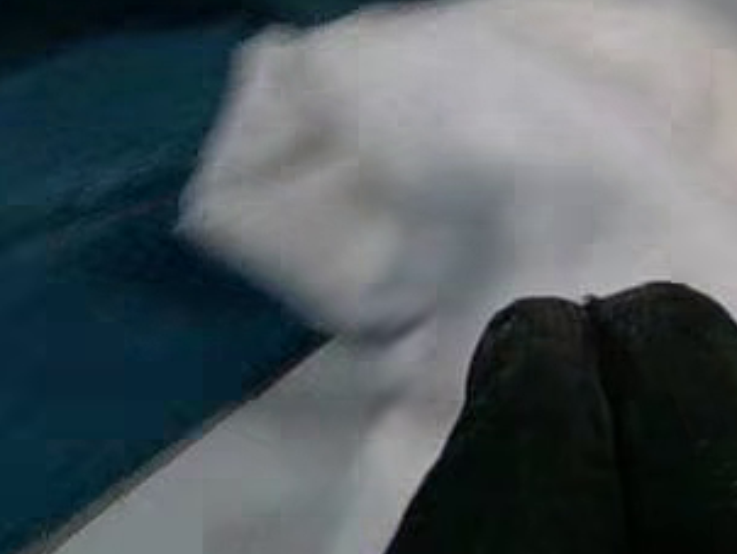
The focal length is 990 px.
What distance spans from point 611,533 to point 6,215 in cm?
17.7

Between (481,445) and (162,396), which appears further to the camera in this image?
(162,396)

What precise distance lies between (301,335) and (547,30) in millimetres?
81

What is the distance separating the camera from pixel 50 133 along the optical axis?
0.22 metres

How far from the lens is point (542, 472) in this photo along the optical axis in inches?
2.54

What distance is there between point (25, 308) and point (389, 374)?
7.4 cm

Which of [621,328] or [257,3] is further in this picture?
[257,3]

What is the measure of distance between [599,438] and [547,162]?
0.315 feet

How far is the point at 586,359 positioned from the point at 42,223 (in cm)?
16.0

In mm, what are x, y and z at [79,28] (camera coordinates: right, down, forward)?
(-65, -56, 232)

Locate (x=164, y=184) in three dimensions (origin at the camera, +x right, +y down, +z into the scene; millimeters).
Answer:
(-44, -20, 224)

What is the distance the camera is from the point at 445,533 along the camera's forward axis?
64mm

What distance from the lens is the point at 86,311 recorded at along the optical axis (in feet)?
0.69

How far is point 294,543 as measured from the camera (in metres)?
0.19

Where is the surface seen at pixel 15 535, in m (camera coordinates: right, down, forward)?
(-0.062, 0.046, 0.187)

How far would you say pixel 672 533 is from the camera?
0.06 m

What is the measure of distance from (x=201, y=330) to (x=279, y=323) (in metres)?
0.02

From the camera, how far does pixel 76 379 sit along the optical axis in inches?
8.08

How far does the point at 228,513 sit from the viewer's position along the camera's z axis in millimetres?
196

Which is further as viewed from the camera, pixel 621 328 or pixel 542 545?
pixel 621 328

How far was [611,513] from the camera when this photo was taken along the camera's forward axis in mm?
64

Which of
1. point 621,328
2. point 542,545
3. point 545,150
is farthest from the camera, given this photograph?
point 545,150

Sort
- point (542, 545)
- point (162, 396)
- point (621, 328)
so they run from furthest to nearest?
point (162, 396) → point (621, 328) → point (542, 545)
